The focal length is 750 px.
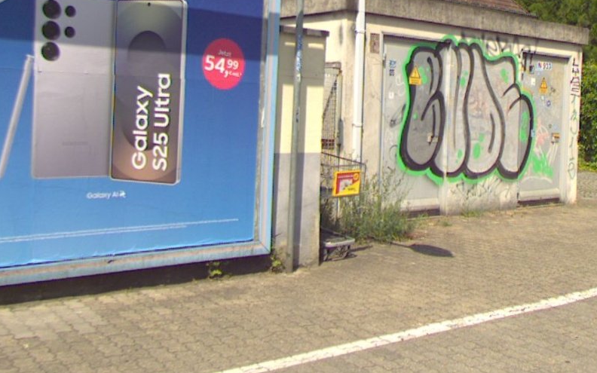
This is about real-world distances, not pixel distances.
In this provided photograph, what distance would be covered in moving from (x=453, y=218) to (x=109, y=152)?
517 cm

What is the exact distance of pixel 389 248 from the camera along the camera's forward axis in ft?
25.0

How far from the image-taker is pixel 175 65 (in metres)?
5.77

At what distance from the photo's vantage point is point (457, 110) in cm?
961

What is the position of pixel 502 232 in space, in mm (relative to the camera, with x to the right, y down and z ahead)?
(2388, 519, 8621)

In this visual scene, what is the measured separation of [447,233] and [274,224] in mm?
2749

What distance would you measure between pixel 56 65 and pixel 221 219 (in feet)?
5.78

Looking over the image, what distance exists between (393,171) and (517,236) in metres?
1.57

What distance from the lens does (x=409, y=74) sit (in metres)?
9.10

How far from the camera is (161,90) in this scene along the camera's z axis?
5.73m

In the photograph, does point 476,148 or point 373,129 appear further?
point 476,148

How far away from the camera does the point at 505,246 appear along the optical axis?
773 cm

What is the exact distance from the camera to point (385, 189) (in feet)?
27.5

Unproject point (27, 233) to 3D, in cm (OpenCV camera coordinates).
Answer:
(-183, 30, 535)

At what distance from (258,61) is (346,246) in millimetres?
2044

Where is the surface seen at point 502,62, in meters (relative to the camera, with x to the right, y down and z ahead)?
(2.83, -1.65, 10.09)

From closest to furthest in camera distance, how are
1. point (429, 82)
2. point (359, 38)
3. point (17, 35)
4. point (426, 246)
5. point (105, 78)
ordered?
point (17, 35)
point (105, 78)
point (426, 246)
point (359, 38)
point (429, 82)

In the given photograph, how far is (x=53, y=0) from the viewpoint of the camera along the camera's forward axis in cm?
522

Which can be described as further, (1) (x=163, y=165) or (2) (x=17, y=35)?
(1) (x=163, y=165)

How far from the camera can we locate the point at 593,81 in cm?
2004

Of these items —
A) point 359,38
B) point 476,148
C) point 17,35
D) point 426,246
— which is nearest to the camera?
point 17,35

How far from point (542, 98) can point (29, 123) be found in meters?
7.78

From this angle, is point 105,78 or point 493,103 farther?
point 493,103
